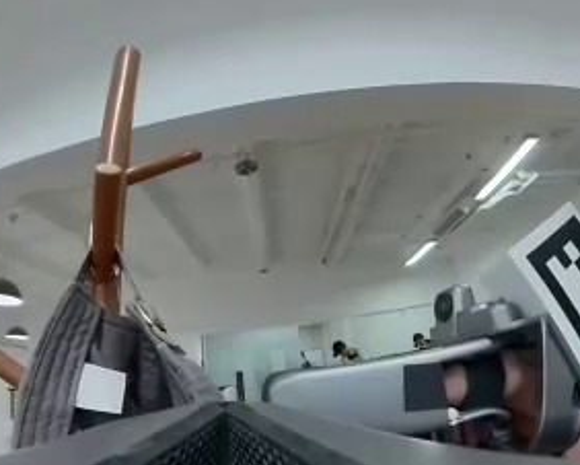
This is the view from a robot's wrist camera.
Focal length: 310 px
Operator: Say the depth of point column 416, row 114. Report lengths in meters.
Robot: 1.17 m
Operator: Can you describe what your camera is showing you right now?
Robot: I'm looking up at an indoor space with a pale ceiling and lit strip lights. On the left, a grey fabric item with a blank white square on it hangs from a brown wooden stand with pegs. On the right there is a silver-grey device with a hand behind it and part of a black-and-white marker, and a dark mesh-like object is at the bottom.
Operator: Is point column 494, row 147 or is point column 7, row 274 the farther one from the camera?
Robot: point column 7, row 274
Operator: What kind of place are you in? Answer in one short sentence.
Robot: I'm indoors, in what looks like an office or workshop.
Operator: What distance is the small white tag at pixel column 103, row 389 from the camera at (meters)?
Robot: 0.16 m
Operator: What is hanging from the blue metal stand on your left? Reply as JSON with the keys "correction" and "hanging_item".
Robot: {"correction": "The stand is not blue metal; it is brown and looks wooden.", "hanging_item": "a grey fabric item that looks like a bag"}
